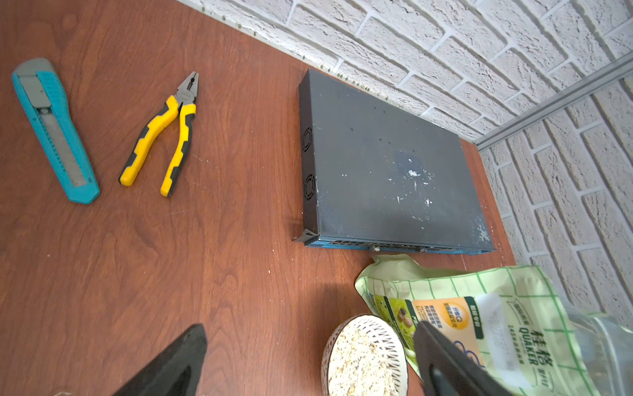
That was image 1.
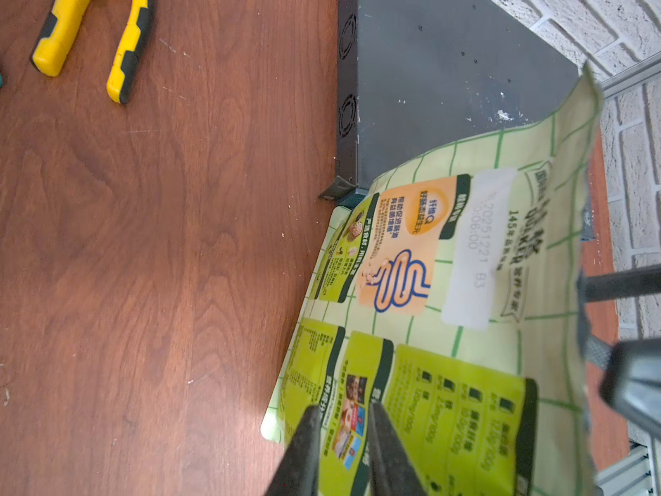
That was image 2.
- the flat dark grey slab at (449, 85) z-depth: 31.0 cm
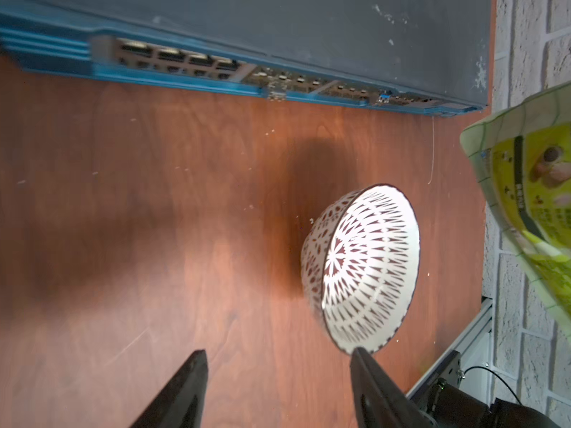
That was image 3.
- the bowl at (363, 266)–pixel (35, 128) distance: 22.7 cm
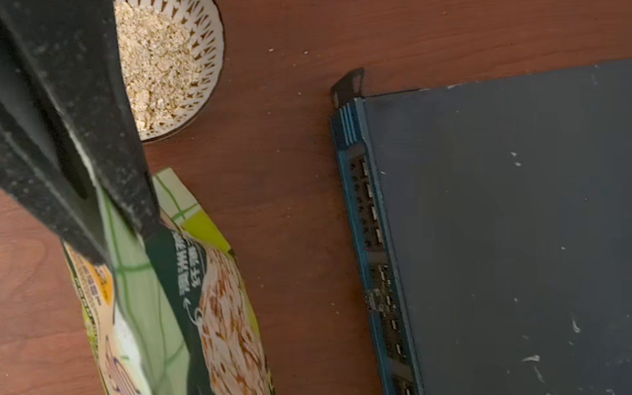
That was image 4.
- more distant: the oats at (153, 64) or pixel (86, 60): The oats at (153, 64)
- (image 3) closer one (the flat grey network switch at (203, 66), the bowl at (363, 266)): The flat grey network switch
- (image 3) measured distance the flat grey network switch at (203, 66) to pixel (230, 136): 4.4 cm
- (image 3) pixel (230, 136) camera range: 15.7 cm
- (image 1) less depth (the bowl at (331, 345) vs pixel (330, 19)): The bowl at (331, 345)
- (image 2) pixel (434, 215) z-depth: 14.0 cm
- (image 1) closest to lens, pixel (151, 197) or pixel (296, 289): Pixel (151, 197)
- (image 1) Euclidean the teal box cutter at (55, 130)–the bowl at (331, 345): 35.6 cm
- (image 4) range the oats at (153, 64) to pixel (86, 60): 21.1 cm
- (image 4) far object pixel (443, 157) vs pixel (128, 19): Pixel (443, 157)
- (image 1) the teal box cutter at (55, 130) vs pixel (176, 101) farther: Pixel (176, 101)
